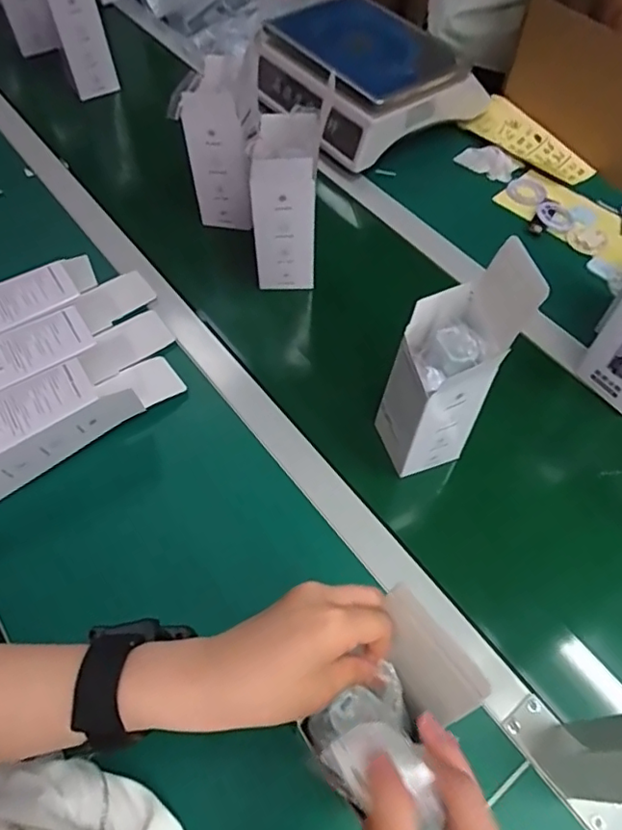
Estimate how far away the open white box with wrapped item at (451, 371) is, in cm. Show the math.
Edges: (519, 238), (393, 466)
True size ≈ 24.0 cm
Size in the image = √((519 - 393)² + (466 - 238)²) = 260 px
Focal length ≈ 570 px
Distance = focal length × true size / size in the image = 570 × 24.0 / 260 = 52.6 cm
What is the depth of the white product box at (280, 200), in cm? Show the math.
Edges: (286, 113), (278, 290)
True size ≈ 21.2 cm
Size in the image = √((286 - 278)² + (290 - 113)²) = 177 px
Distance = focal length × true size / size in the image = 570 × 21.2 / 177 = 68.3 cm
